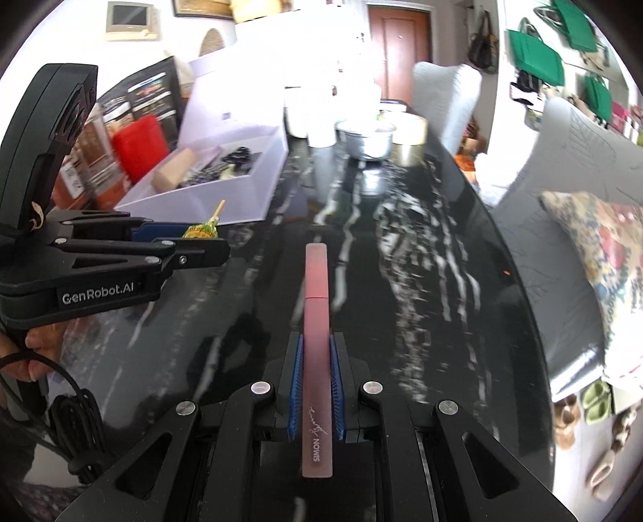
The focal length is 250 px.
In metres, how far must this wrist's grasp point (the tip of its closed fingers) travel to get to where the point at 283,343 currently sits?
0.05

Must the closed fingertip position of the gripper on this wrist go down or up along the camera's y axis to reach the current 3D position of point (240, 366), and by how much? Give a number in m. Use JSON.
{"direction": "down", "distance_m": 0.029}

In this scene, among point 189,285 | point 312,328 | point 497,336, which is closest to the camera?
point 312,328

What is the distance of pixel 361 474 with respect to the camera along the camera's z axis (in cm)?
10.7

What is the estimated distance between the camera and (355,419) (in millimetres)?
64

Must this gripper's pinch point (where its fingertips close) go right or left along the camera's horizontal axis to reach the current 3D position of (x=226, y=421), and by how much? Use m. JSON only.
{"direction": "left", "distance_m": 0.026}

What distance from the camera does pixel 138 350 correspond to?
17.3 cm

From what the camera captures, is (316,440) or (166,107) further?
(166,107)

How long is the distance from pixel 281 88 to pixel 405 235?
1.260ft

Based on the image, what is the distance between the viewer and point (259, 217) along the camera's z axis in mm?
272

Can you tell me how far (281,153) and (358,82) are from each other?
27.8 centimetres

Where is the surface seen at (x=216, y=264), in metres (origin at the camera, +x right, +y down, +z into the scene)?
(-0.066, -0.006, 0.153)

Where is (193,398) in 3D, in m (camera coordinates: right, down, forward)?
(-0.088, 0.089, 0.146)

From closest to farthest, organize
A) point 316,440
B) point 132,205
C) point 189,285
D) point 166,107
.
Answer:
point 316,440 → point 189,285 → point 132,205 → point 166,107

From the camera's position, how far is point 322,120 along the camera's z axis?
0.39 metres

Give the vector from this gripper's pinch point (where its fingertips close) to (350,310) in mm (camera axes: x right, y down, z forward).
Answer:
(25, -9, 56)

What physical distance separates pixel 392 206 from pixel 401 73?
12.705 ft

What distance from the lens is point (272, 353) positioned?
0.17 m

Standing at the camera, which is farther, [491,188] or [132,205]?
[491,188]

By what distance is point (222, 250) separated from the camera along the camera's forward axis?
0.15 meters

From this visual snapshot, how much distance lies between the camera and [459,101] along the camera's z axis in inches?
15.26

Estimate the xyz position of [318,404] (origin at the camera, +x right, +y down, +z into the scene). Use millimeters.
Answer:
(1, 57, 98)

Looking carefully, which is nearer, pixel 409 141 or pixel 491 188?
pixel 409 141

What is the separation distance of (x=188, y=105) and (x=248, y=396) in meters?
0.59

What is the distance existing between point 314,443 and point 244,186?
0.24 meters

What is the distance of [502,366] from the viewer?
13.5 cm

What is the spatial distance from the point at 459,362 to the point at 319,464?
0.391ft
